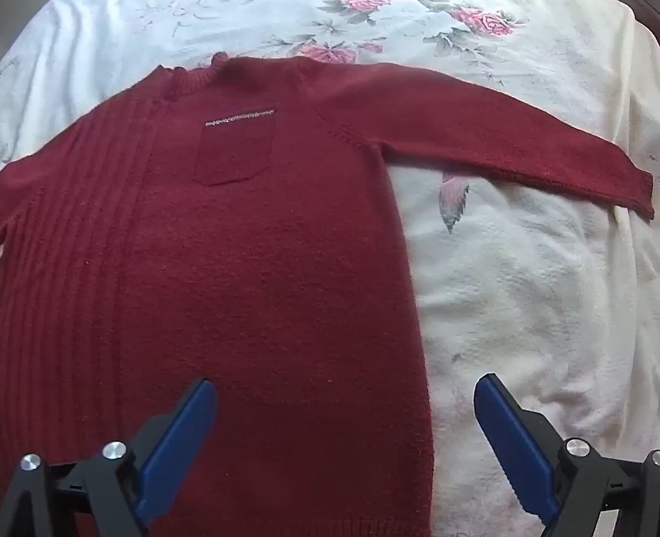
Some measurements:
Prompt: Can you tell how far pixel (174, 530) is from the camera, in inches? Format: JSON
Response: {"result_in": 7}

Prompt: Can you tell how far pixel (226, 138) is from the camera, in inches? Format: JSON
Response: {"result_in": 14}

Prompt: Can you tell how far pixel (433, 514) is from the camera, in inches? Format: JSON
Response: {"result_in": 8}

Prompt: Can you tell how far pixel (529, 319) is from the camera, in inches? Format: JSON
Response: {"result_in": 10}

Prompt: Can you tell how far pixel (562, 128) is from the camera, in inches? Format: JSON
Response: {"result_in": 13}

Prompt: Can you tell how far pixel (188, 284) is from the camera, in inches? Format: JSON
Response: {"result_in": 11}

